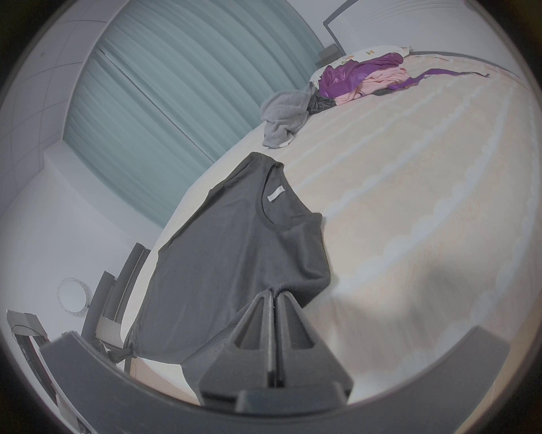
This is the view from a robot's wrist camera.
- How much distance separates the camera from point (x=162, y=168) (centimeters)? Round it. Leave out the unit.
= 157
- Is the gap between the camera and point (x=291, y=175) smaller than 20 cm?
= no
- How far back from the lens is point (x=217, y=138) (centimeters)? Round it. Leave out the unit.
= 142
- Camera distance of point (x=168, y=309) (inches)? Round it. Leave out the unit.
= 9
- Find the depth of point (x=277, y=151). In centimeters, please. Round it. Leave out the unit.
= 38
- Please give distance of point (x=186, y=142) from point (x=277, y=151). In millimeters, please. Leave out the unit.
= 1552
